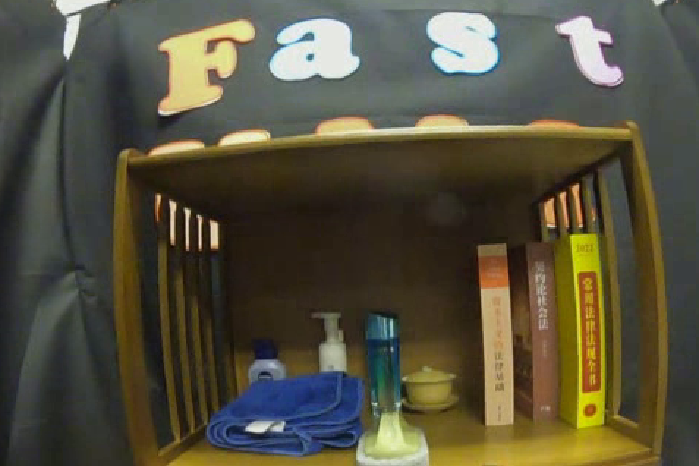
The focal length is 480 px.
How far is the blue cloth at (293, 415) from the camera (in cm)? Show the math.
Physical size ≈ 21.8 cm
Edges: (207, 426), (360, 408)
Size in the image = √((360 − 207)² + (426 − 408)²) = 154 px
Depth = focal length × physical size ÷ size in the image = 480 × 21.8 ÷ 154 = 67.9 cm
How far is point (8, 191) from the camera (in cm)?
106.2
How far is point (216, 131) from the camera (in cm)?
131.6
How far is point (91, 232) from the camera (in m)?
1.287
